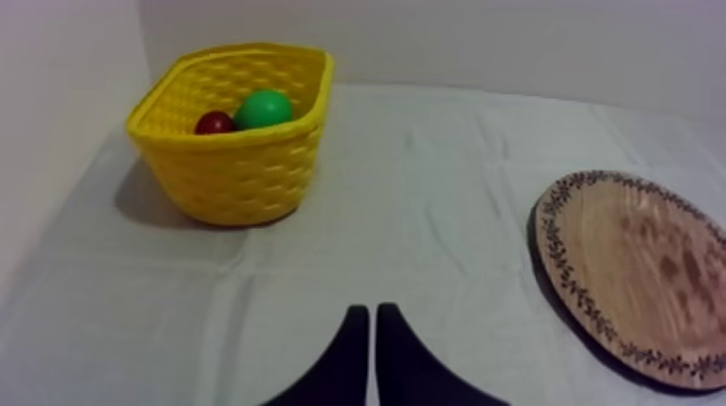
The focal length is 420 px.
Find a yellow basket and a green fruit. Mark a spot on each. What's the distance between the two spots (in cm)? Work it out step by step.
Yellow basket: pixel (232, 175), depth ≈ 31.9 cm
Green fruit: pixel (266, 109), depth ≈ 44.0 cm
Offset in the image plane ≈ 8.2 cm
Depth offset = 44.0 − 31.9 = 12.1 cm
Straight-line distance = √(offset in the image plane² + depth offset²) = √(8.2² + 12.1²) = 14.6 cm
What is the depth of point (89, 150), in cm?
44.5
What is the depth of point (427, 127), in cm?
53.4
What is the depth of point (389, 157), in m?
0.480
